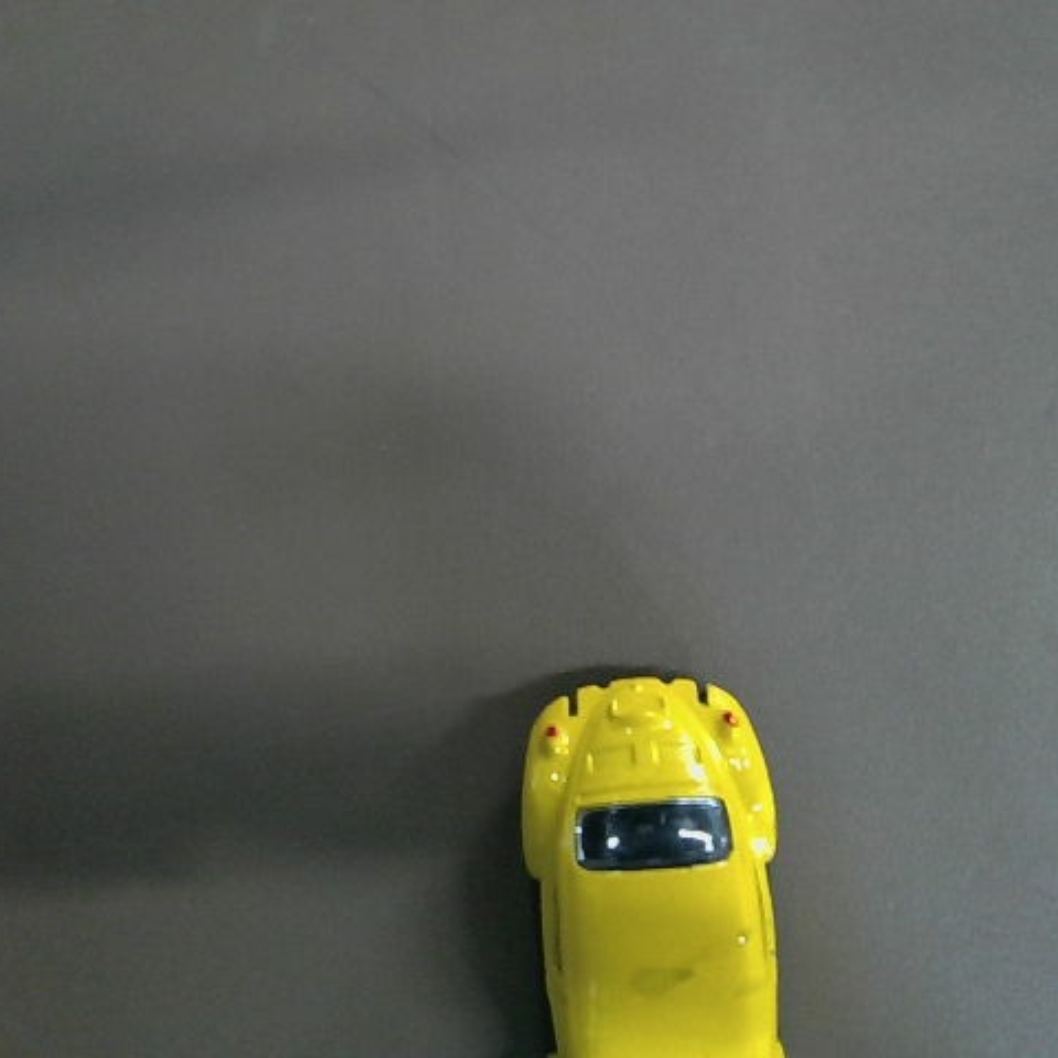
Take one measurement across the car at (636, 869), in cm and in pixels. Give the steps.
True size ~ 3.8 cm
Opposite edges: (530, 873), (766, 865)
Apparent size = sqrt((766 - 530)**2 + (873 - 865)**2) = 236 px
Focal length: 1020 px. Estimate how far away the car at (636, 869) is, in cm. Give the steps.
Depth = focal length * true size / apparent size = 1020 * 3.8 / 236 = 16.4 cm
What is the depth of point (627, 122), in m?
0.19
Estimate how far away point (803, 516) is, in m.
0.19
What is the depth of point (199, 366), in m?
0.19
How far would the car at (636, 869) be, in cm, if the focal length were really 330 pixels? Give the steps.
Depth = focal length * true size / apparent size = 330 * 3.8 / 236 = 5.3 cm
